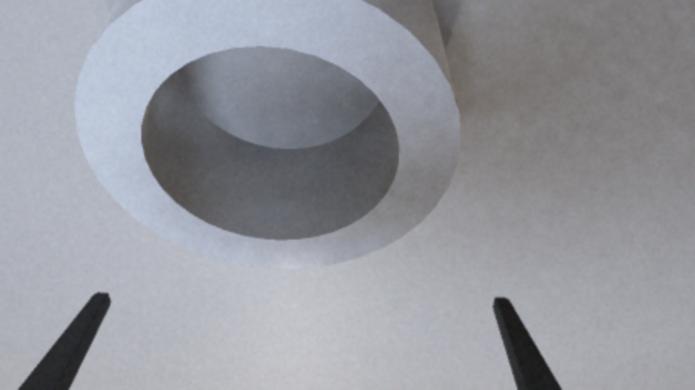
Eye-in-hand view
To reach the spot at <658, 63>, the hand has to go right.
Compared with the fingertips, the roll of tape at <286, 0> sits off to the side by 0.003 metres left.
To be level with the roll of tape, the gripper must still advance 0.032 metres.
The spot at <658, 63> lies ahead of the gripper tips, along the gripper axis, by 0.092 metres.
